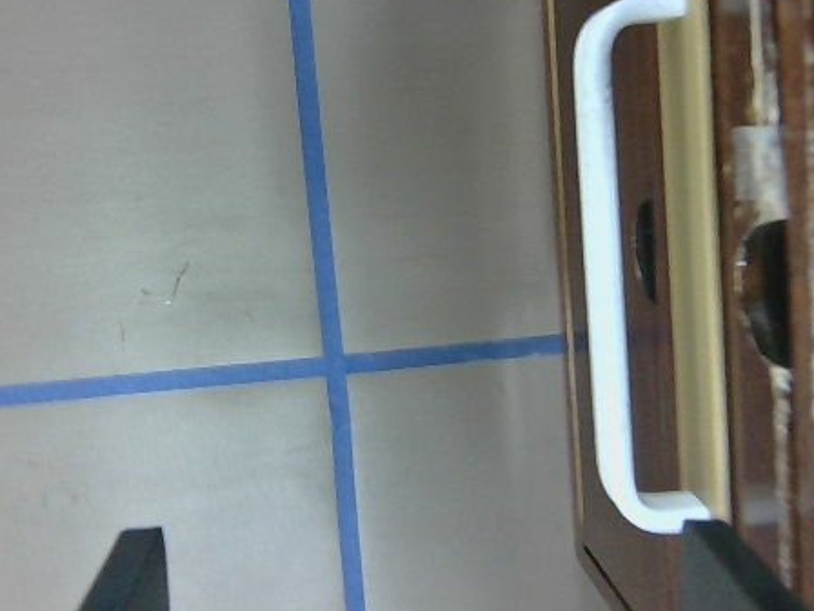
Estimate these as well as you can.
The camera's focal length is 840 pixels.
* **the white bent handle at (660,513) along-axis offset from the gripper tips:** 10.2cm
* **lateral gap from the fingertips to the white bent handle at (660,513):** Right: 8.4cm
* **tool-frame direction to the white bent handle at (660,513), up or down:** Down
